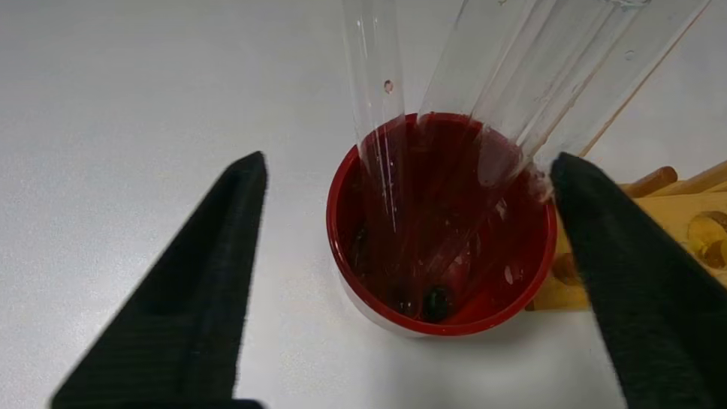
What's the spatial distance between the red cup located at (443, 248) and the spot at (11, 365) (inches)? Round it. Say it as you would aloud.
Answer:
Eight inches.
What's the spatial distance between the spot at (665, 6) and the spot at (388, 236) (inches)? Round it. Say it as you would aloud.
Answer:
Ten inches.
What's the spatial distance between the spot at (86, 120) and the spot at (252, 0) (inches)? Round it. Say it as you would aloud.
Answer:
Five inches.
